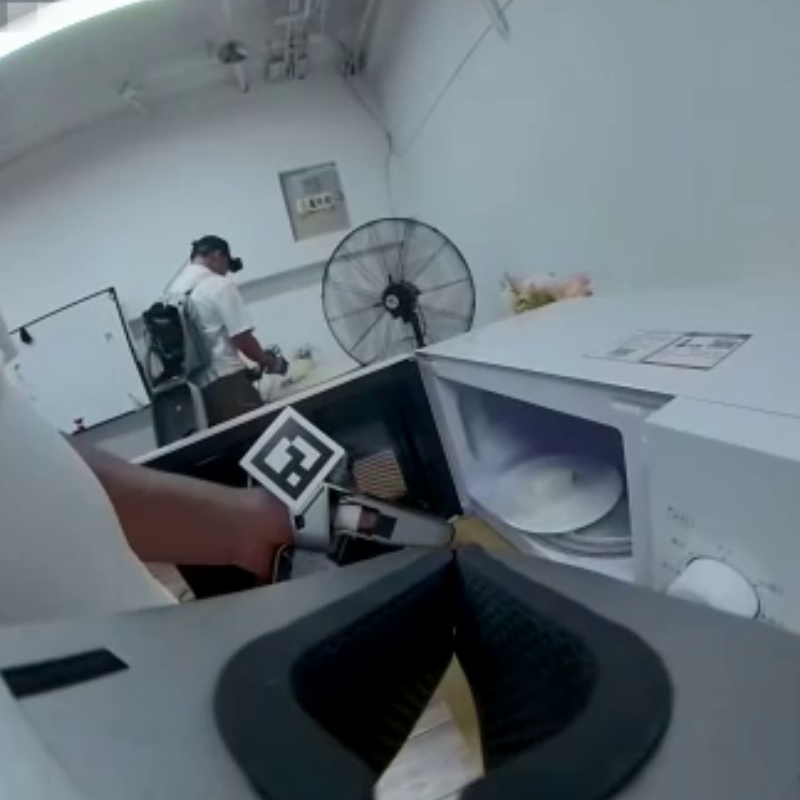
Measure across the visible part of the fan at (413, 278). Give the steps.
Real span ~ 69.6 cm
Edge pixels: (325, 308), (464, 262)
Span in the image = sqrt((464 - 325)**2 + (308 - 262)**2) = 146 px
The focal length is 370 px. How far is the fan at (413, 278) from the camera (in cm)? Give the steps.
Distance from the camera = focal length * real span / span in the image = 370 * 69.6 / 146 = 176.4 cm
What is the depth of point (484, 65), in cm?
143.7
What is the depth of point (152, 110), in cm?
202.9
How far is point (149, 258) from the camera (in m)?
2.167
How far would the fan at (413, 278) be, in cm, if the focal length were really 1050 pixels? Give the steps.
Distance from the camera = focal length * real span / span in the image = 1050 * 69.6 / 146 = 500.5 cm
